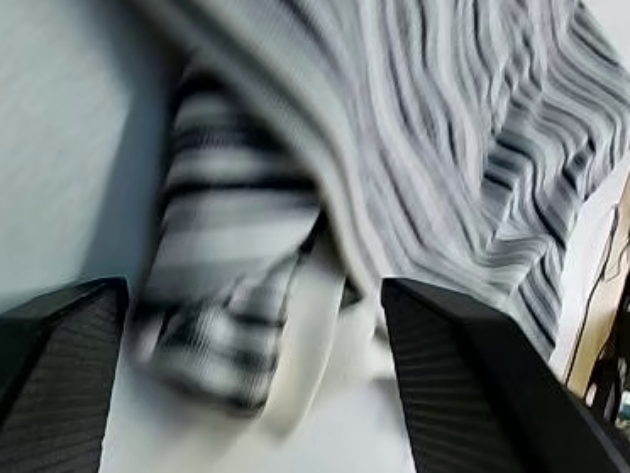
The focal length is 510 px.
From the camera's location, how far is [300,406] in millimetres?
133

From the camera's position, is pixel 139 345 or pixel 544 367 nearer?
pixel 544 367

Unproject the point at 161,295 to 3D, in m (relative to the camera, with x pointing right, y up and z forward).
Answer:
(-0.029, -0.011, 0.093)

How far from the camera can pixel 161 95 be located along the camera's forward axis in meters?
0.091

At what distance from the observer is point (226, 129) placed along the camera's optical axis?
0.091 metres

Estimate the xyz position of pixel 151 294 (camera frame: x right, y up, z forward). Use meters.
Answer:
(-0.031, -0.011, 0.093)

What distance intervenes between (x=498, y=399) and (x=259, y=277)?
0.049 metres

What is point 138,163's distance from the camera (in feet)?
0.296

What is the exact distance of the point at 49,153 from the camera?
0.260 feet

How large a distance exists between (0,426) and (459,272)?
18.3 cm

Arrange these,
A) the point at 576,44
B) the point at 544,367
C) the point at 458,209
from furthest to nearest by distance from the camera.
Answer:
1. the point at 576,44
2. the point at 458,209
3. the point at 544,367

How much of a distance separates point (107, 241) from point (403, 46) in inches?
4.10

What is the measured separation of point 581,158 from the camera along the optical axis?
0.943 feet

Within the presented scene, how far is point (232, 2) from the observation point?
0.271 ft

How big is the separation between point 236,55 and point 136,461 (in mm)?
81

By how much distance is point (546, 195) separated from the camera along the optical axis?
276 mm

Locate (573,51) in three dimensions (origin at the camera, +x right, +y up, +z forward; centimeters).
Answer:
(13.3, 9.5, 28.8)

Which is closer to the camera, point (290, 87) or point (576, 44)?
point (290, 87)

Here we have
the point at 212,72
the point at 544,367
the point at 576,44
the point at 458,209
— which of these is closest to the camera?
the point at 544,367

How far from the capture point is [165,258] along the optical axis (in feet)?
0.303

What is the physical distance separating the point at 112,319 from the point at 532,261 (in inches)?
8.94
